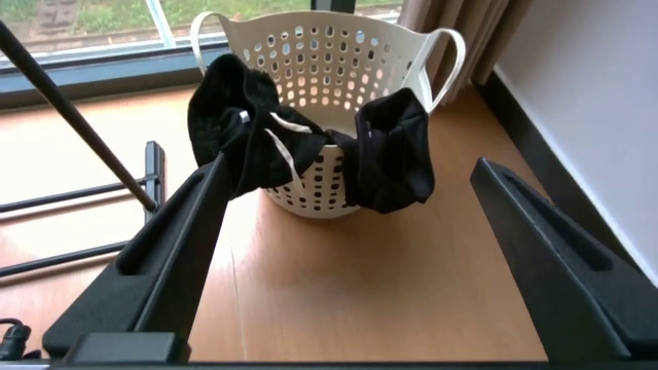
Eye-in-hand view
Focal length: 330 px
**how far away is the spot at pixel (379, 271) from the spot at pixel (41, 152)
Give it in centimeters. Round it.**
89

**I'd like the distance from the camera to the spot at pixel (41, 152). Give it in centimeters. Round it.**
83

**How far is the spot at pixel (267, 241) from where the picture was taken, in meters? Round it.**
0.79

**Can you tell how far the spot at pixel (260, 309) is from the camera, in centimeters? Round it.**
70

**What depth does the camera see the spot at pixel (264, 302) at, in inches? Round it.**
28

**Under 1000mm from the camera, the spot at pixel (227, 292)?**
Yep.

